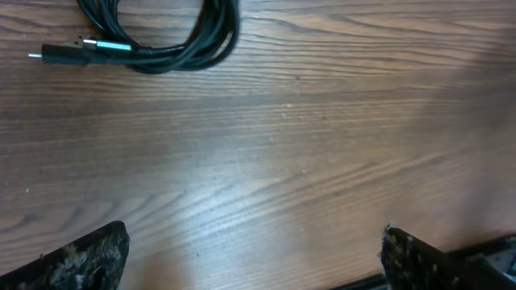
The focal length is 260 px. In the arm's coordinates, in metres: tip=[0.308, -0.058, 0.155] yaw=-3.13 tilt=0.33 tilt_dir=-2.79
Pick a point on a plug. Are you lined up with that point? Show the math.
Plug: pixel (60, 55)
Spot straight below the gripper: (203, 123)
Gap right in the image ≈ -0.089 m
Gap up in the image ≈ 0.060 m
Image right, in the arm's axes = (cos(yaw), sin(yaw)) = (cos(-3.13), sin(-3.13)) = (-1.000, -0.012)
Image up, in the arm's axes = (-sin(yaw), cos(yaw)) = (0.012, -1.000)
Move = gap right · image right + gap up · image up = -0.089 · (-1.000, -0.012) + 0.060 · (0.012, -1.000) = (0.090, -0.059) m
New position = tip + move = (0.308, -0.058) + (0.090, -0.059) = (0.398, -0.117) m
Distance to move = √(0.090² + (-0.059)²) = 0.108 m
Lined up (within 0.02 m)? 0.108 ≥ 0.02, so no
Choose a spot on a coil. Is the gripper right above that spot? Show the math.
Coil: pixel (174, 48)
Spot straight below the gripper: (203, 123)
Gap right in the image ≈ -0.020 m
Gap up in the image ≈ 0.064 m
Image right, in the arm's axes = (cos(yaw), sin(yaw)) = (cos(-3.13), sin(-3.13)) = (-1.000, -0.012)
Image up, in the arm's axes = (-sin(yaw), cos(yaw)) = (0.012, -1.000)
Move = gap right · image right + gap up · image up = -0.020 · (-1.000, -0.012) + 0.064 · (0.012, -1.000) = (0.021, -0.064) m
New position = tip + move = (0.308, -0.058) + (0.021, -0.064) = (0.329, -0.122) m
Distance to move = √(0.021² + (-0.064)²) = 0.067 m
Lined up (within 0.02 m)? 0.067 ≥ 0.02, so no
